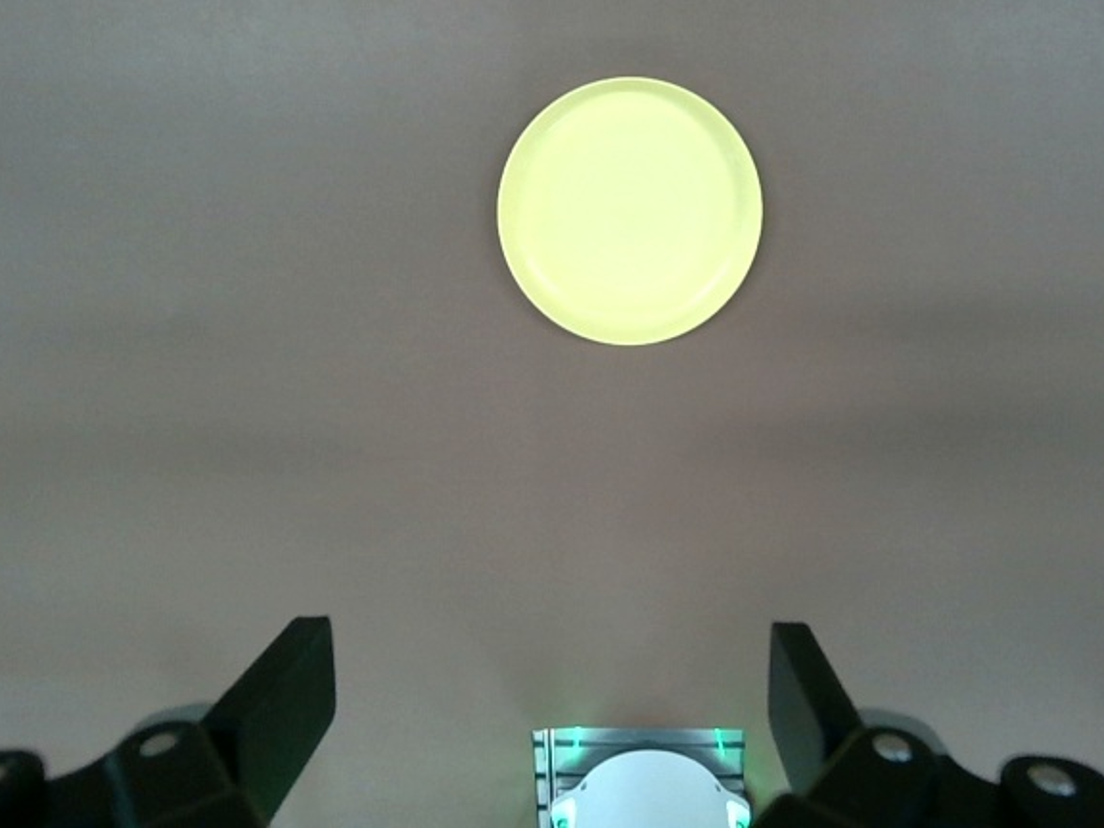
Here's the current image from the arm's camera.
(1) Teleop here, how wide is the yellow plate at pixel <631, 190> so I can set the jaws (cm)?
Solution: Something like 18 cm.
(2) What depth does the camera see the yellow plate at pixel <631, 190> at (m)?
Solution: About 0.52 m.
